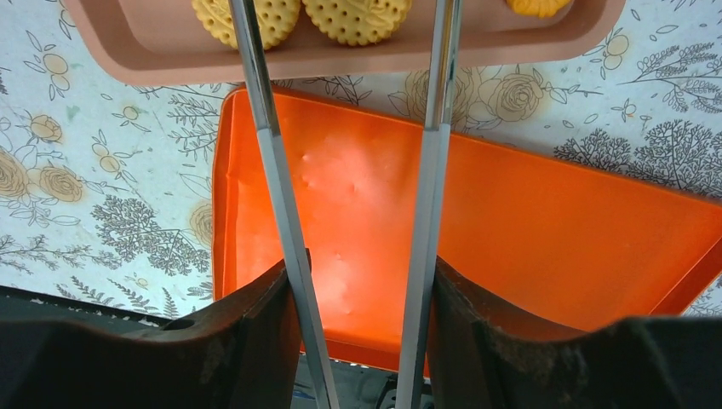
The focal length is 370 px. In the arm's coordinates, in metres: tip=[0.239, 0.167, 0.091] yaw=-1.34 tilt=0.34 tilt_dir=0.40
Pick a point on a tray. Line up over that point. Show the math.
Tray: pixel (149, 42)
Spot straight below the gripper: (372, 166)
Offset right in the picture ≈ -0.107 m
Offset up in the picture ≈ 0.071 m
Picture right, in the arm's axes = (cos(yaw), sin(yaw)) = (cos(-1.34), sin(-1.34)) = (0.229, -0.973)
Picture up, in the arm's axes = (-sin(yaw), cos(yaw)) = (0.973, 0.229)
Move = offset right × picture right + offset up × picture up = -0.107 × (0.229, -0.973) + 0.071 × (0.973, 0.229) = (0.045, 0.120) m
New position = tip + move = (0.239, 0.167) + (0.045, 0.120) = (0.284, 0.287) m
Length of the move = √(0.045² + 0.120²) = 0.128 m
Lined up before moving (within 0.02 m)? 0.128 ≥ 0.02, so no
